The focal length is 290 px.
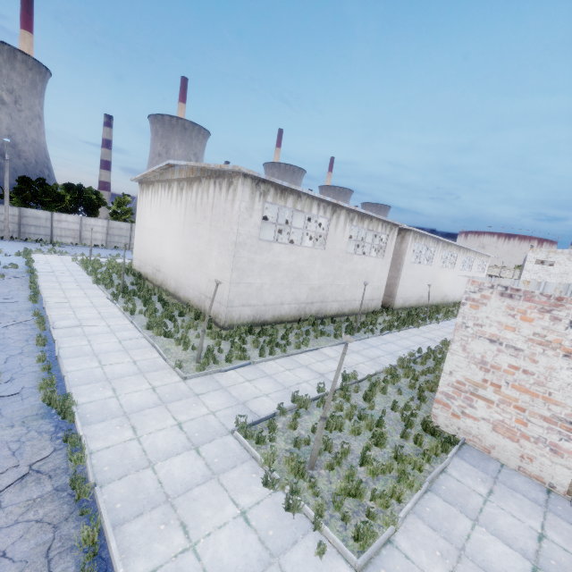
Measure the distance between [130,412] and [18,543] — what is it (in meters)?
3.36

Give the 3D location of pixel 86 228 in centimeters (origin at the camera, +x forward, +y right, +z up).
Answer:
(3712, -2593, 748)

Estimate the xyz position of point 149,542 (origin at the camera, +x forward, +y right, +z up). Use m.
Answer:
(4.74, -2.26, -4.24)

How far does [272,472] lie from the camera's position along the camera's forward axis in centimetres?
603

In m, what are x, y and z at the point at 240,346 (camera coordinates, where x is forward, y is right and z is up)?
(12.74, -2.01, -2.69)

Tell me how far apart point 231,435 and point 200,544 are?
2.70m

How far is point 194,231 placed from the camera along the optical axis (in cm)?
1747

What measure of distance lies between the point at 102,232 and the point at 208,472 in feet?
135

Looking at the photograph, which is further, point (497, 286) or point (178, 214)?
point (178, 214)

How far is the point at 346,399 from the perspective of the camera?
10055 mm

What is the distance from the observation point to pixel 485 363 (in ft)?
28.0

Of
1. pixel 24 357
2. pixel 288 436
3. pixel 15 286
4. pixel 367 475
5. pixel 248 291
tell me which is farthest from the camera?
pixel 15 286

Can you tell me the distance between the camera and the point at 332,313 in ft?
69.8

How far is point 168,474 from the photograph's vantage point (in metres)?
6.05

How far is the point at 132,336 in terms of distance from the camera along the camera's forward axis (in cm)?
1239

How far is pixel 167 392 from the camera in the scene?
349 inches

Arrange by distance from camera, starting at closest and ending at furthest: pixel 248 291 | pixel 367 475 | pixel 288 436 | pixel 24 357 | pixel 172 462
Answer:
pixel 172 462
pixel 367 475
pixel 288 436
pixel 24 357
pixel 248 291

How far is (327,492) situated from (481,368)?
585 cm

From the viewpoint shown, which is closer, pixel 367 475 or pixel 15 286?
pixel 367 475

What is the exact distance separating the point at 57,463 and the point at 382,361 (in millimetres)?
12835

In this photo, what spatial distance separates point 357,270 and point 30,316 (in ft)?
63.9

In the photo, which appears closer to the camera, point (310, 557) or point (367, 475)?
point (310, 557)

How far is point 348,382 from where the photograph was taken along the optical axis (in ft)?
36.5
